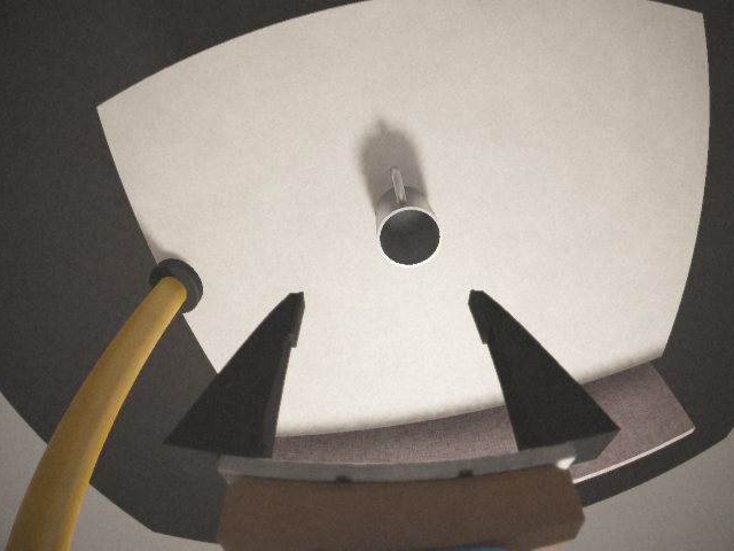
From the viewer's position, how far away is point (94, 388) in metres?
0.27

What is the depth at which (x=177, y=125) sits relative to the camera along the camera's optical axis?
1.259 ft

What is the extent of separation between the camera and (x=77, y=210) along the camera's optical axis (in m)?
1.35

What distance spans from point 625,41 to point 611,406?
694 millimetres

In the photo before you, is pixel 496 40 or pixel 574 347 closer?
pixel 496 40

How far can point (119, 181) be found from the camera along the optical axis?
1291 millimetres

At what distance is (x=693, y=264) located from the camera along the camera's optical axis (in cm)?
150.2

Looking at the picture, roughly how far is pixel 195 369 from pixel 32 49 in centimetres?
198.4

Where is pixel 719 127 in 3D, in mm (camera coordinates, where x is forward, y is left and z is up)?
(1091, -1868, 777)

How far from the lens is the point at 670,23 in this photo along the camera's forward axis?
285 millimetres

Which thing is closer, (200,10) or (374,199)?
(374,199)

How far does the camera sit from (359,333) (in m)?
0.55

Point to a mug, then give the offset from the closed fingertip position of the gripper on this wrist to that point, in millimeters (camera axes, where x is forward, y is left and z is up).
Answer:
(406,227), offset (281, -41, 73)

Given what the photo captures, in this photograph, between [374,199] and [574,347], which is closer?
[374,199]

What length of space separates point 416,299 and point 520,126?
0.28 metres

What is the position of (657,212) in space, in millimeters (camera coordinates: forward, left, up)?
(438, -475, 102)

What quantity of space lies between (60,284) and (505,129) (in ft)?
7.64

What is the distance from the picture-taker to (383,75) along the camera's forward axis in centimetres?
36.3
